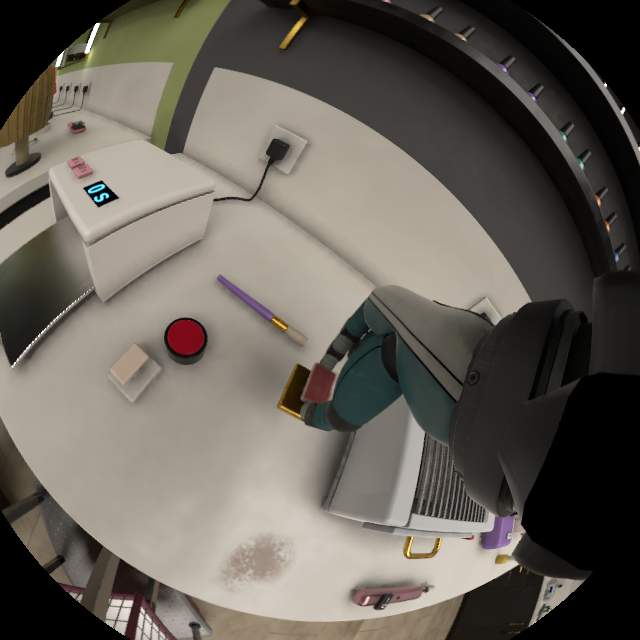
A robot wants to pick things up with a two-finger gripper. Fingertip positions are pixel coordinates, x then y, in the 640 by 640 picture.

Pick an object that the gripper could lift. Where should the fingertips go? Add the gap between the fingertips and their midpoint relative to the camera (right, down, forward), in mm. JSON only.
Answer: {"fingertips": [[364, 615], [385, 575]], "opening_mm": 71, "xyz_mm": [69, 347, 115]}

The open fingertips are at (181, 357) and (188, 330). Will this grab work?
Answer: No

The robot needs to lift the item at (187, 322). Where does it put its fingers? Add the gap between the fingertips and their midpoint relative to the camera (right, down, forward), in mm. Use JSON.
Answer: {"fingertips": [[155, 342], [216, 345]], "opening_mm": 69, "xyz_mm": [-143, 26, 209]}

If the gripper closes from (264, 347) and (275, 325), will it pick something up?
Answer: No

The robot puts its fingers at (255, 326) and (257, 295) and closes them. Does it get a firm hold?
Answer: Yes

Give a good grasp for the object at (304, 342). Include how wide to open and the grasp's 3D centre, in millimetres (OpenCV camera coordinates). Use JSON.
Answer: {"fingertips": [[252, 319], [266, 303]], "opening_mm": 36, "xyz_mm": [-79, -12, 287]}

